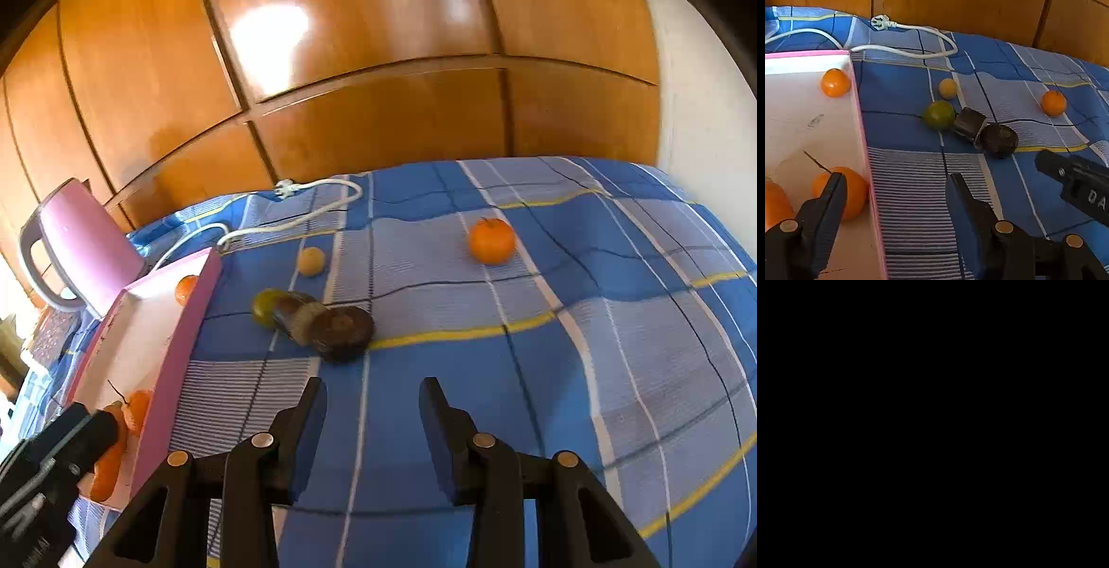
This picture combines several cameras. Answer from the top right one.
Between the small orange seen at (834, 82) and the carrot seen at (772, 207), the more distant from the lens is the small orange.
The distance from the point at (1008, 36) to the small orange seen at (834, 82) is forty-four centimetres.
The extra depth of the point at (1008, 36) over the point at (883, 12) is nine centimetres.
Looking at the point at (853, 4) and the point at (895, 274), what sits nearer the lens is the point at (895, 274).
